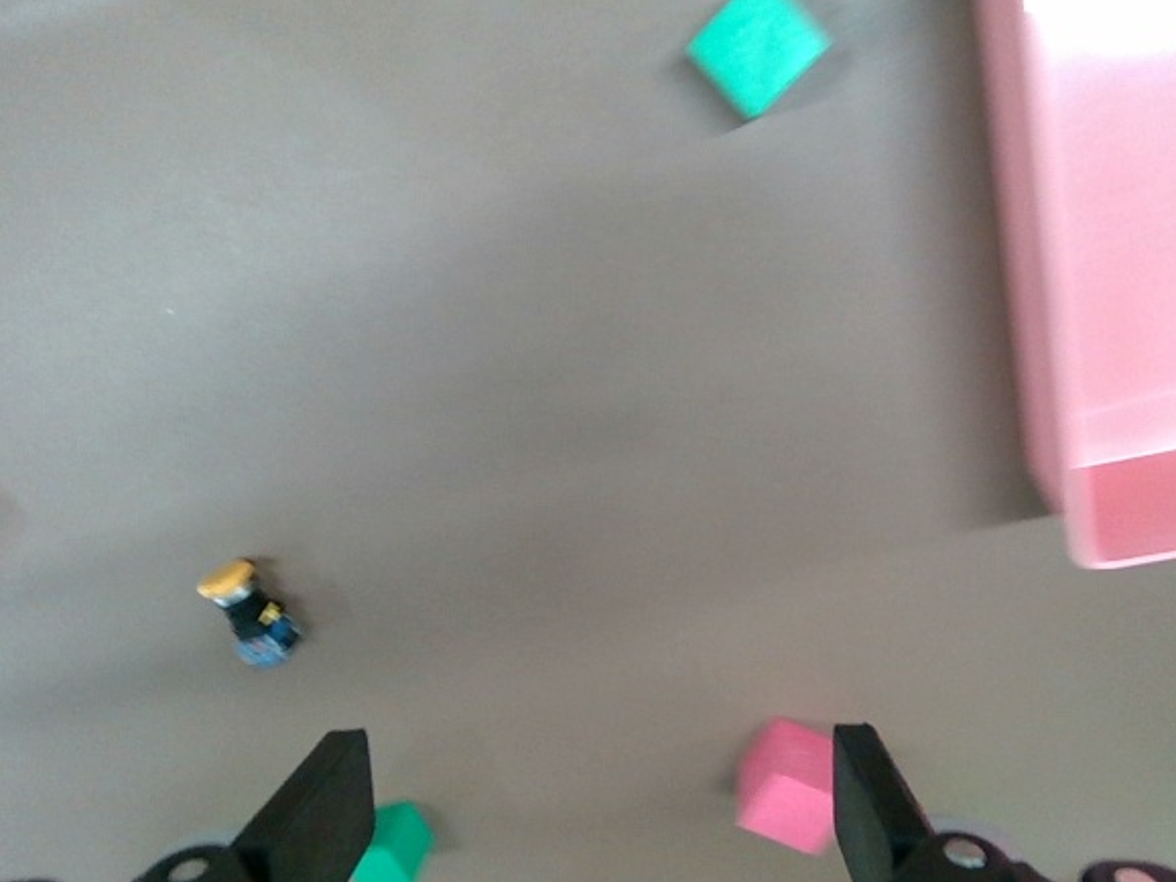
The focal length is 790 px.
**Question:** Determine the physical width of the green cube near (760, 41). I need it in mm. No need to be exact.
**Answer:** Approximately 54mm.

